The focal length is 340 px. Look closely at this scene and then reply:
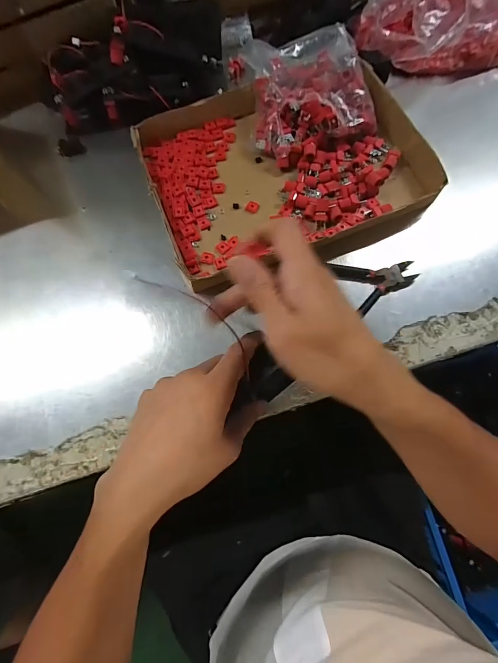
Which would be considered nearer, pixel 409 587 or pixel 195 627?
pixel 409 587

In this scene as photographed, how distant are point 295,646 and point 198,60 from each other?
63.4cm

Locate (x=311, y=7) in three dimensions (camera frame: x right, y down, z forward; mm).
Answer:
(88, -454, 472)

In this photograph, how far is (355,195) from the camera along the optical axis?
1.271 ft

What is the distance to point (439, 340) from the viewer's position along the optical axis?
352mm

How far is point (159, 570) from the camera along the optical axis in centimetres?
49.0

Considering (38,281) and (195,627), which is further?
(195,627)

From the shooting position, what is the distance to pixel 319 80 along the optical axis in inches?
15.73

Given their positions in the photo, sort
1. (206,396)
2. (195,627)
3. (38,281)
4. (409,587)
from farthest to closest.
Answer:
(195,627) > (38,281) > (409,587) > (206,396)

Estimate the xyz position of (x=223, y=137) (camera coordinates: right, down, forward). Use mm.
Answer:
(-33, -251, 436)

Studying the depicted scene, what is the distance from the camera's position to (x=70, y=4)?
1.414 ft

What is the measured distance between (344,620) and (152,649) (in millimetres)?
1112

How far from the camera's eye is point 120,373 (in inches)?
14.05

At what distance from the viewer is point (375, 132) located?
41.6 centimetres

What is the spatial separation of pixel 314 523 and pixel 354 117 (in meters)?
0.545

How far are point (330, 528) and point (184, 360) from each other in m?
0.341

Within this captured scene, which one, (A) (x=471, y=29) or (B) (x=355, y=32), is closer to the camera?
(A) (x=471, y=29)

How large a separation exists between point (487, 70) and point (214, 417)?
0.595 meters

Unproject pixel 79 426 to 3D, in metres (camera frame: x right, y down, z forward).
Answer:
(-0.170, 0.095, 0.338)

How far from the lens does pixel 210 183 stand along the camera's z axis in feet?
1.355

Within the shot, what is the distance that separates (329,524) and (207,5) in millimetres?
729

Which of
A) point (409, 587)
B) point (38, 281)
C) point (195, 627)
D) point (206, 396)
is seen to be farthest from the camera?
point (195, 627)

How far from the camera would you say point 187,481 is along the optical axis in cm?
22.0
